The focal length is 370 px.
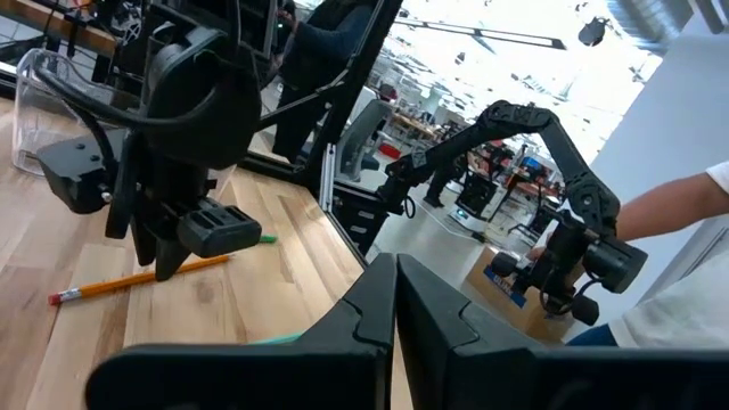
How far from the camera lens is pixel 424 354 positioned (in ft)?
0.245

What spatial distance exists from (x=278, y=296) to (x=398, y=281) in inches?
14.32

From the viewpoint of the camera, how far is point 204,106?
20.6 cm

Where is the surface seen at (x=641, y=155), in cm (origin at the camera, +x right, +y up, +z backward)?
(220.4, 41.9, -292.6)

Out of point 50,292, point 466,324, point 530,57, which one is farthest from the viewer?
point 530,57

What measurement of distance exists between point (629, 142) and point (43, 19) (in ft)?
12.234

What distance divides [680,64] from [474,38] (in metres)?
2.037

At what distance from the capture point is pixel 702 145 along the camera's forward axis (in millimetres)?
2651

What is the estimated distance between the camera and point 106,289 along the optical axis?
31.7cm

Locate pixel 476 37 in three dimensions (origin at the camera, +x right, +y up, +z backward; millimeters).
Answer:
(1275, 1985, -4263)

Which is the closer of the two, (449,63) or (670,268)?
(670,268)

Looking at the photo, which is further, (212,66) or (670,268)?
(670,268)

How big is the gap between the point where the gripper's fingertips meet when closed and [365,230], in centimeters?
85.3

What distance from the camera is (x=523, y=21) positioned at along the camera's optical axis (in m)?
4.012

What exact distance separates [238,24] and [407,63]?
15.533 ft

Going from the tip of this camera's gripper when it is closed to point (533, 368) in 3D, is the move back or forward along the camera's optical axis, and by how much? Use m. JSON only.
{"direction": "back", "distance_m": 0.072}

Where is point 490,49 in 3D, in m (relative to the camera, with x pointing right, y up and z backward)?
(1.408, 1.806, -4.187)

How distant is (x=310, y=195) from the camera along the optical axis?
0.804 metres

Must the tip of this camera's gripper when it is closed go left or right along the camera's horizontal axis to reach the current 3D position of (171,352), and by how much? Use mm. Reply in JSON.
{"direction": "left", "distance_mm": 28}

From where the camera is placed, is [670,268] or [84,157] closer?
[84,157]

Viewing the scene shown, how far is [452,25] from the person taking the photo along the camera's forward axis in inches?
172.00

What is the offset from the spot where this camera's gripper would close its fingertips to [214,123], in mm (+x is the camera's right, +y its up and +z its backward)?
(-98, 68, -103)

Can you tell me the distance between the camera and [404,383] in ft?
1.283

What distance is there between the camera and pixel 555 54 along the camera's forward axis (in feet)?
12.902

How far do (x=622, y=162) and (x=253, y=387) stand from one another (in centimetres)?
368.5

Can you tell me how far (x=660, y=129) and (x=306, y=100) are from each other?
324.3 cm

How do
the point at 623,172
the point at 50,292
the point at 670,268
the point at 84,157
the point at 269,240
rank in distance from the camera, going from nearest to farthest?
the point at 84,157, the point at 50,292, the point at 269,240, the point at 670,268, the point at 623,172
